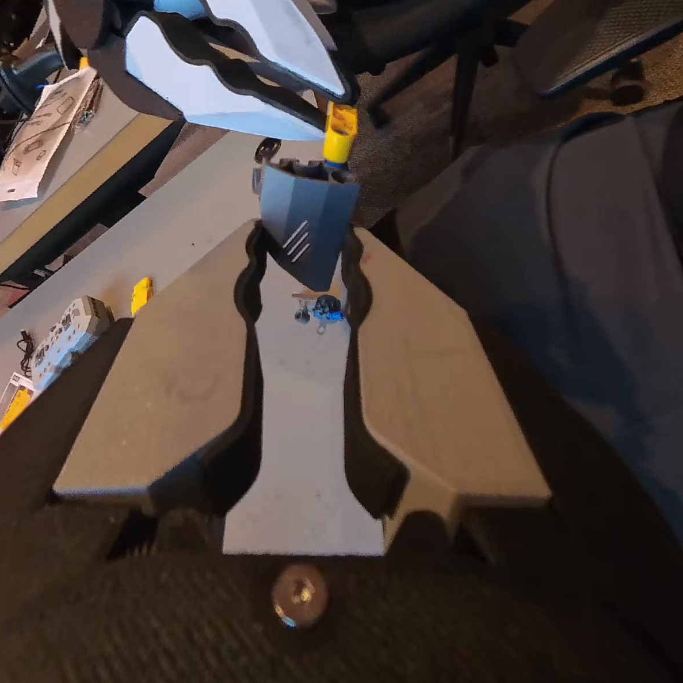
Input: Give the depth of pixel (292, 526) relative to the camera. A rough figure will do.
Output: 0.29 metres
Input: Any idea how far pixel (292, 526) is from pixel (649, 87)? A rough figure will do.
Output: 1.10 metres
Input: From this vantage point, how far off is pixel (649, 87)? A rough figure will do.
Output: 0.92 metres
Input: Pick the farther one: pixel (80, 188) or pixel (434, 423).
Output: pixel (80, 188)
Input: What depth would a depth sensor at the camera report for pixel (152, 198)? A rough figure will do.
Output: 0.54 metres
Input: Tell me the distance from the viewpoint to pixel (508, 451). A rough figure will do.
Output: 0.07 metres
